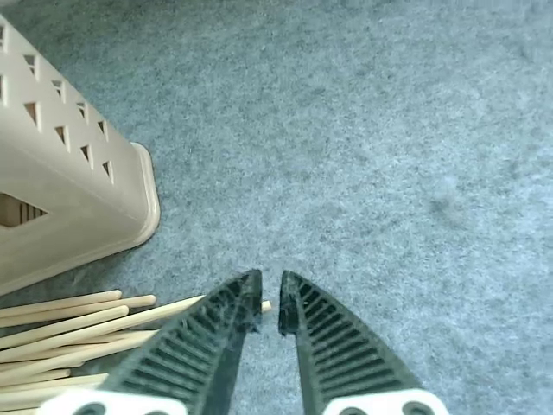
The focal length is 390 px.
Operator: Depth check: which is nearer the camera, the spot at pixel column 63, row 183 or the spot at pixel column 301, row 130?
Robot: It looks like the spot at pixel column 63, row 183 is nearer.
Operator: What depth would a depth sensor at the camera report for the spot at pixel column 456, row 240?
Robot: Estimated at 0.193 m.
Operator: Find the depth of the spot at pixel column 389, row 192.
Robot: Looks like 0.211 m.
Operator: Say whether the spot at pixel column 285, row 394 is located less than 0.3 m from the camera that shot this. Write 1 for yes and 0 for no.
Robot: 1
